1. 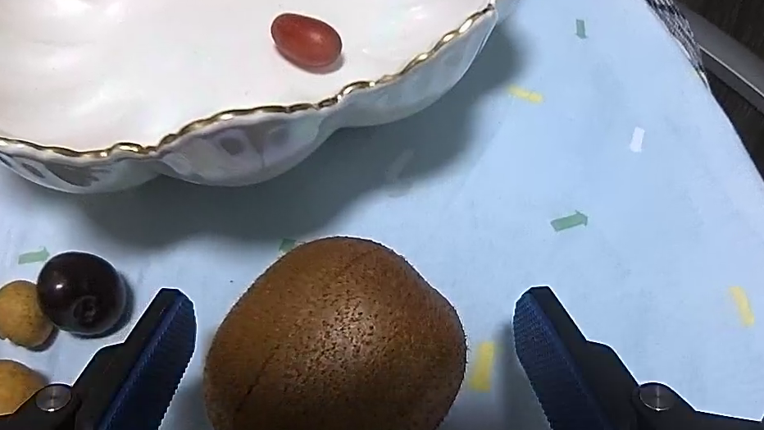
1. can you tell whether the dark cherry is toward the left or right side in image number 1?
left
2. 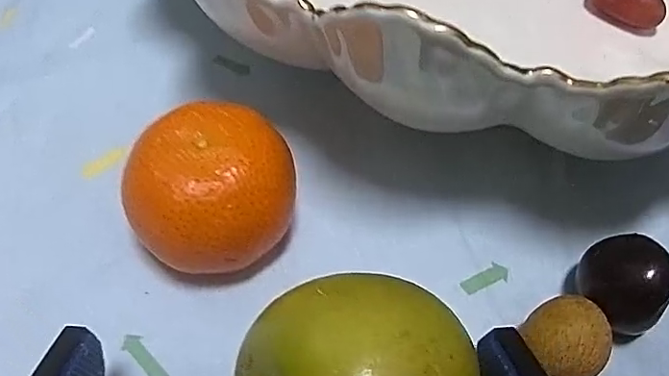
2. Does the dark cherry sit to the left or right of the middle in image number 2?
right
